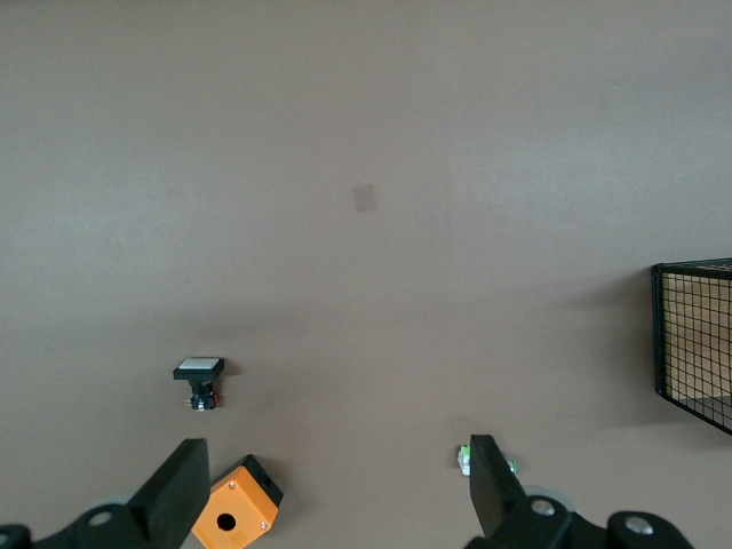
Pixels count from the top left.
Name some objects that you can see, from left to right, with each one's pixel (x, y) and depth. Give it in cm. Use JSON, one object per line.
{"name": "black plastic device", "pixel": [200, 373], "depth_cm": 51.3}
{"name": "orange box", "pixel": [243, 506], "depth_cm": 48.8}
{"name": "black wire mesh basket", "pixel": [692, 301], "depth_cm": 46.2}

